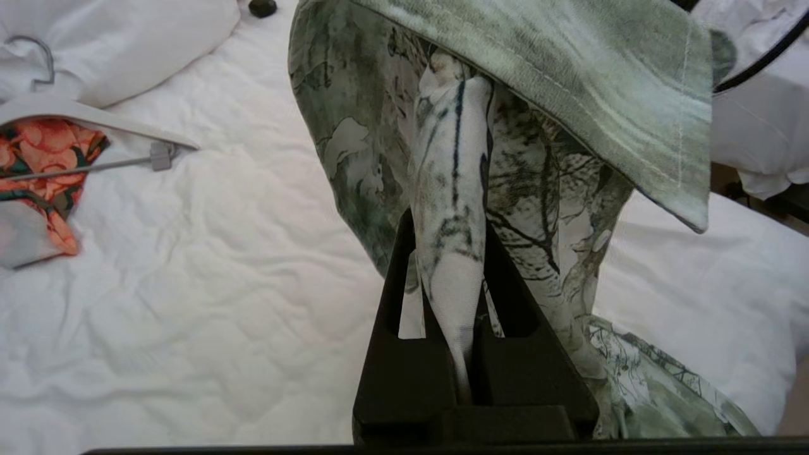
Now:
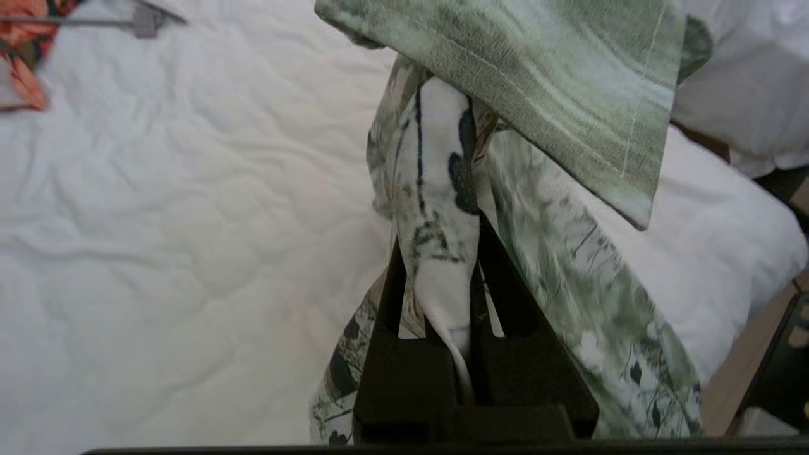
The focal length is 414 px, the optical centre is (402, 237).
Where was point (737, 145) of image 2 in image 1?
[745, 169]
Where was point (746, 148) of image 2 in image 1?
[755, 170]
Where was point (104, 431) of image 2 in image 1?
out of view
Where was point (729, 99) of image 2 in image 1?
[725, 126]
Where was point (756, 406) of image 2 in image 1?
out of view
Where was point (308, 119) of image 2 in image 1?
[315, 226]
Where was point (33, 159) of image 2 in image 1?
[68, 304]
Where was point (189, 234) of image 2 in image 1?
[215, 359]
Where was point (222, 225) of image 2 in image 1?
[246, 346]
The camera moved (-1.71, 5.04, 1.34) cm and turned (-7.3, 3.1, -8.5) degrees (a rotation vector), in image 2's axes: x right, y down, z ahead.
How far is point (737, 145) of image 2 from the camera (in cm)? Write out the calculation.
Same point in image 1: (745, 169)
Lens distortion: small
Without the rotation = (745, 169) rotated by (7.3, -3.1, 8.5) degrees = (725, 167)
Shift in y = 167 − 145 = 22 px
Pixels from centre = 167 − 237 = -70 px
Depth = (focal length × move down − pixels from centre × move ahead) ÷ shift = (414 × 5.04 − (-70) × 1.34) ÷ 22 = (2086.56 − (-93.8)) ÷ 22 = 2180.36 ÷ 22 = 99.1 cm
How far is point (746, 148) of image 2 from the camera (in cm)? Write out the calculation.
Same point in image 1: (755, 170)
Lens distortion: small
Without the rotation = (755, 170) rotated by (7.3, -3.1, 8.5) degrees = (734, 170)
Shift in y = 170 − 148 = 22 px
Pixels from centre = 170 − 237 = -67 px
Depth = (focal length × move down − pixels from centre × move ahead) ÷ shift = (414 × 5.04 − (-67) × 1.34) ÷ 22 = (2086.56 − (-89.78)) ÷ 22 = 2176.34 ÷ 22 = 98.9 cm
